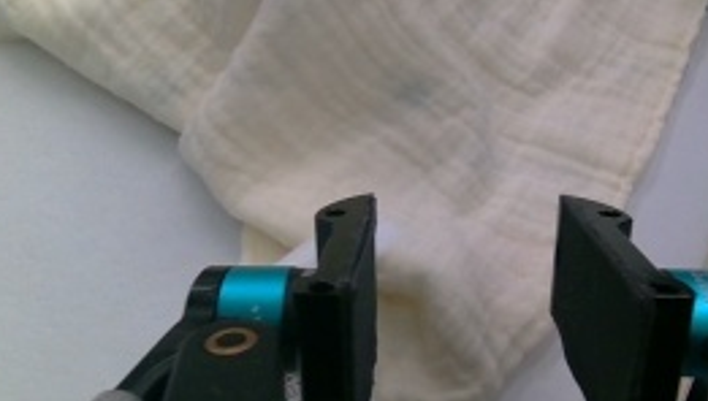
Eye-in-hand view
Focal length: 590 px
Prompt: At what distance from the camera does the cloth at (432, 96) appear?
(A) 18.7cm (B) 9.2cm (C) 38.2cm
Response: A

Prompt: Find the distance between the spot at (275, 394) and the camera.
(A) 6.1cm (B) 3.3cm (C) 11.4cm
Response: A

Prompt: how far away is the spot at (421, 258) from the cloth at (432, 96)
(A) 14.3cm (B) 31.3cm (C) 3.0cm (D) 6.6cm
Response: D

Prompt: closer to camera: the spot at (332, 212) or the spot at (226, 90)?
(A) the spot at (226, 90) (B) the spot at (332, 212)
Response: B

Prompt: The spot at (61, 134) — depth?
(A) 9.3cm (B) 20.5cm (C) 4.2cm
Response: B

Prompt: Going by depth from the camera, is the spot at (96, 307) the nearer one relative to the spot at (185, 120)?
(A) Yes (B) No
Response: A

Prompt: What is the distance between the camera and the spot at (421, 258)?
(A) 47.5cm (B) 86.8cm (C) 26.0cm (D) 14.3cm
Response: D

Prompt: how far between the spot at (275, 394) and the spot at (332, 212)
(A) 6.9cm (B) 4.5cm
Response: B

